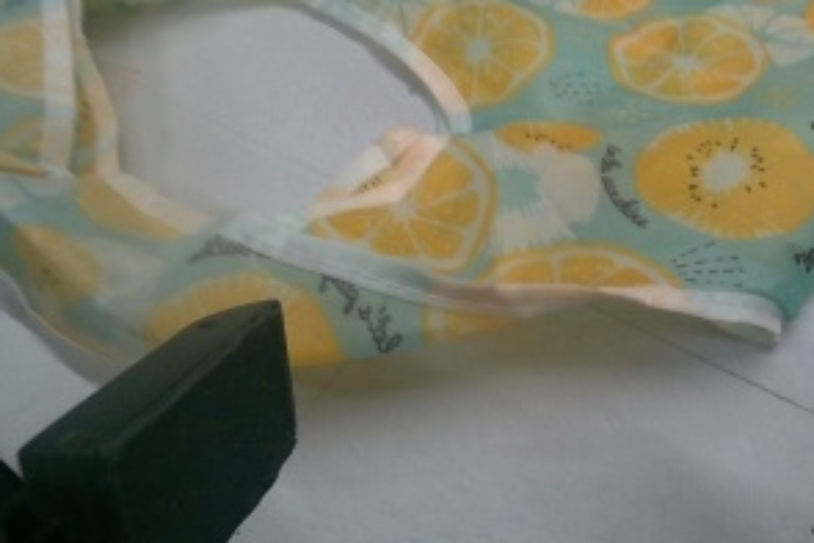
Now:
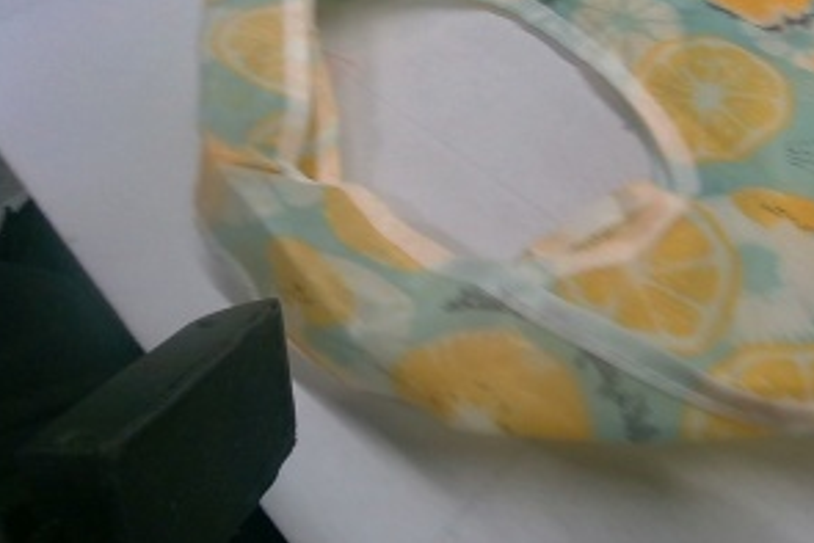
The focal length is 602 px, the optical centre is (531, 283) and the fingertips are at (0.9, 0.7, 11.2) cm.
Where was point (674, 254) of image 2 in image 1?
[438, 189]
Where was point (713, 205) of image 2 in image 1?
[474, 139]
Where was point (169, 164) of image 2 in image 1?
out of view
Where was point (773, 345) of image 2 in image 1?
[529, 251]
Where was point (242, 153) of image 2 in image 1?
out of view
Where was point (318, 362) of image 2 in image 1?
[81, 343]
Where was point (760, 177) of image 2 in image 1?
[525, 112]
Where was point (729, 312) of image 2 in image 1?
[488, 229]
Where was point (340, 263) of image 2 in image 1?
[92, 241]
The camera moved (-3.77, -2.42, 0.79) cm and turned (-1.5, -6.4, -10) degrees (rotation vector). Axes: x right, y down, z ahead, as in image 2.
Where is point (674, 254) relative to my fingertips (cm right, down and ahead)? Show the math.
Same point in image 1: (438, 189)
Lens distortion: small
With the camera's turn undone = (438, 189) rotated by (1.5, 6.4, 10) degrees = (524, 165)
Shift in x = 524 - 674 = -150 px
Pixels from centre = 524 - 531 = -7 px
Depth = (focal length * move right - pixels from centre * move ahead) / shift = (602 * (-3.77) - (-7) * 0.79) / (-150) = (-2269.54 - (-5.53)) / (-150) = -2264.01 / (-150) = 15.1 cm
Right of the camera = (x - centre x) * depth / focal length = (674 - 531) * 15.1 / 602 = 3.6 cm
Down from the camera = (y - centre y) * depth / focal length = (254 - 283) * 15.1 / 602 = -0.7 cm
From the fingertips = (right, down, depth) - fingertips = (3.6, -0.7, 15.1) - (0.9, 0.7, 11.2) = (2.7, -1.4, 3.9) cm
Is that point where the fingertips would close? no
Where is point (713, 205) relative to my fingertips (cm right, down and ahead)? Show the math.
Same point in image 1: (474, 139)
Lens distortion: small
With the camera's turn undone = (474, 139) rotated by (1.5, 6.4, 10) degrees = (568, 121)
Shift in x = 568 - 713 = -145 px
Pixels from centre = 568 - 531 = 37 px
Depth = (focal length * move right - pixels from centre * move ahead) / shift = (602 * (-3.77) - 37 * 0.79) / (-145) = (-2269.54 - 29.23) / (-145) = -2298.77 / (-145) = 15.9 cm
Right of the camera = (x - centre x) * depth / focal length = (713 - 531) * 15.9 / 602 = 4.8 cm
Down from the camera = (y - centre y) * depth / focal length = (205 - 283) * 15.9 / 602 = -2.1 cm
From the fingertips = (right, down, depth) - fingertips = (4.8, -2.1, 15.9) - (0.9, 0.7, 11.2) = (3.9, -2.8, 4.7) cm
Is that point where the fingertips would close? no
